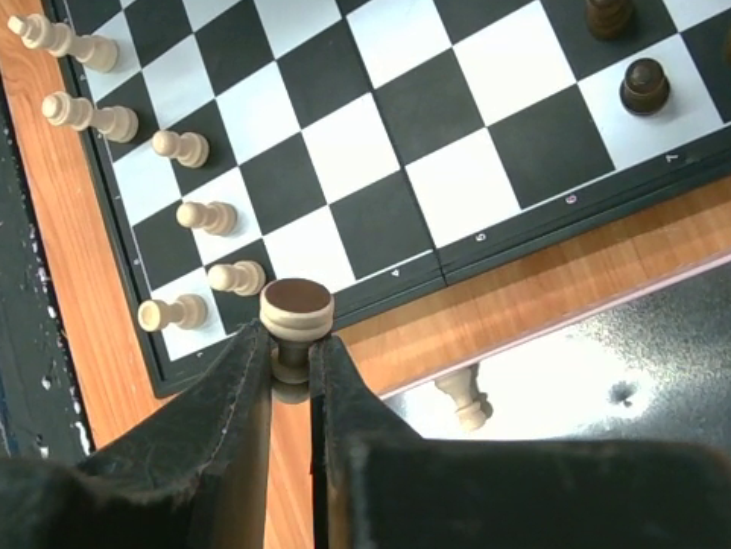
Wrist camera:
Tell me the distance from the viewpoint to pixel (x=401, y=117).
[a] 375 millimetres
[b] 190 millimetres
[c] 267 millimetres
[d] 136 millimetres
c
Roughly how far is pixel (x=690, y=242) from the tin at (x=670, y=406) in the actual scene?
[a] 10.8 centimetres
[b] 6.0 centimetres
b
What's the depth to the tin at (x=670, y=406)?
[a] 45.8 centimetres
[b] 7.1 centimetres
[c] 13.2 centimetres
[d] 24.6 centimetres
d
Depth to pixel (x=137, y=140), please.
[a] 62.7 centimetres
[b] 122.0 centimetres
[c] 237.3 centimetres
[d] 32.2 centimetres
d
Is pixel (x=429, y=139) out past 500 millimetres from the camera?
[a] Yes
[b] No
b
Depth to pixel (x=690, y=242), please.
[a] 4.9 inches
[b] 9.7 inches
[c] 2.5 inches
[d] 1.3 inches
b
